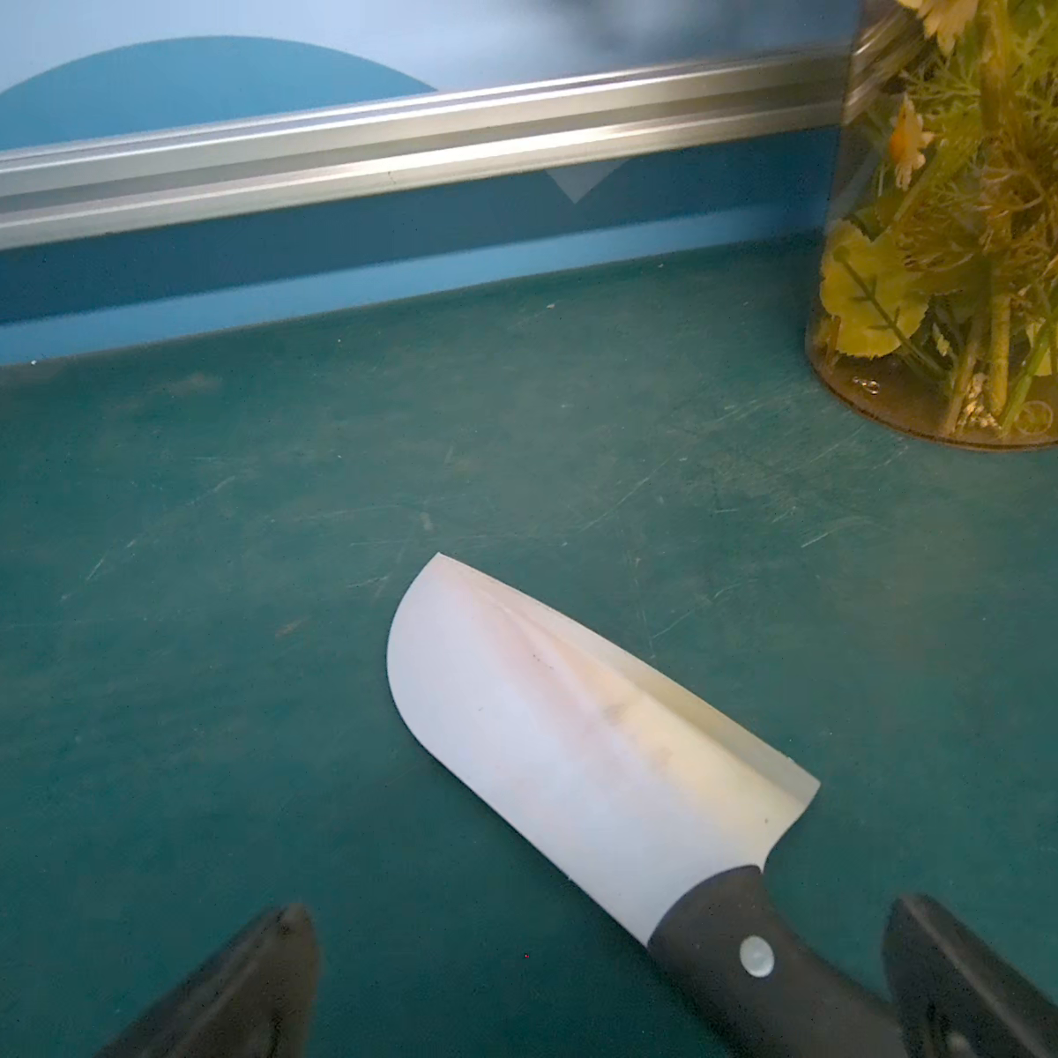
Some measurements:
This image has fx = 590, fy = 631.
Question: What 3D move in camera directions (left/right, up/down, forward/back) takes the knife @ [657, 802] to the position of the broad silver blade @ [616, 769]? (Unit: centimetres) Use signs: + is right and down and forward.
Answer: -1.0, -0.6, +0.6

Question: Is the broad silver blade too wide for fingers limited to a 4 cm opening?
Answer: Yes

